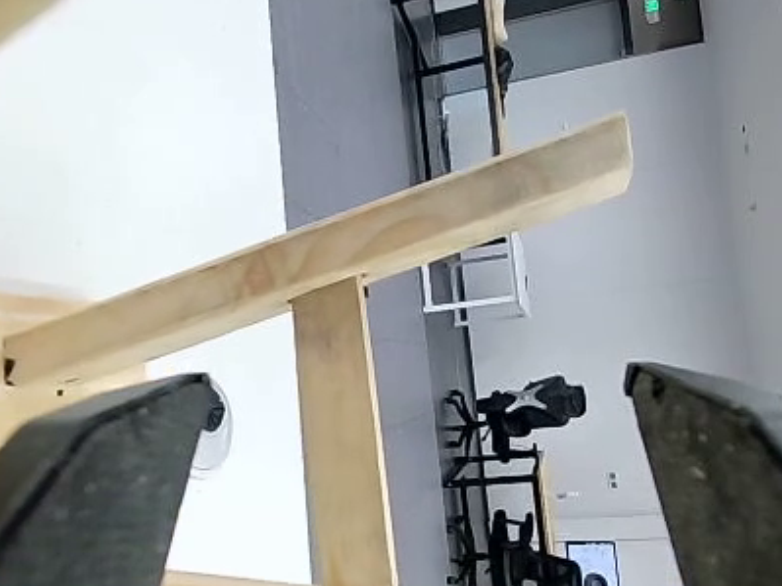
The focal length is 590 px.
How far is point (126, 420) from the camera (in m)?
0.073
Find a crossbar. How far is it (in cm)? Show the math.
Location: (336, 249)
Edges: (309, 224), (331, 283)
Span in the image = sqrt((331 - 309)^2 + (283 - 224)^2) = 63 px
True span: about 2.0 cm
Distance = focal length * true span / span in the image = 590 * 2.0 / 63 = 18.7 cm
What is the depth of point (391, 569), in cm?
17.7
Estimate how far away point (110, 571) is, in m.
0.071
